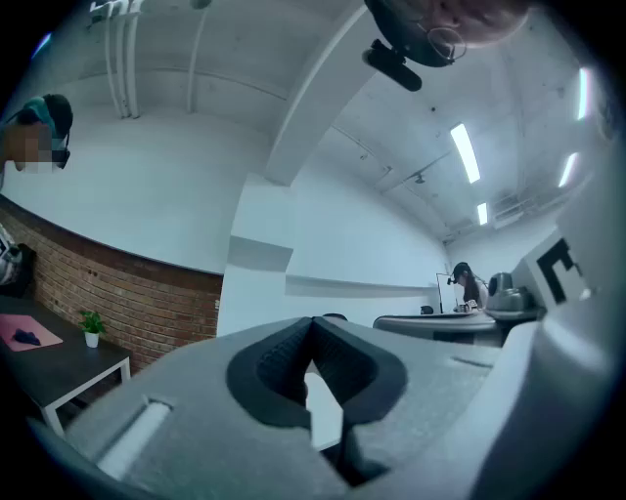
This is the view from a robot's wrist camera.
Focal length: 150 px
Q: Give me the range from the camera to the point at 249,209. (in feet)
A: 3.0 ft.
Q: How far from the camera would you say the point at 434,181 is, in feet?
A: 6.9 ft.
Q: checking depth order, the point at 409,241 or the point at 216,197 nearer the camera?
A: The point at 216,197.
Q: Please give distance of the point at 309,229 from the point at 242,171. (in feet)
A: 2.8 ft.
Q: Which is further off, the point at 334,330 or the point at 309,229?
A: The point at 309,229.
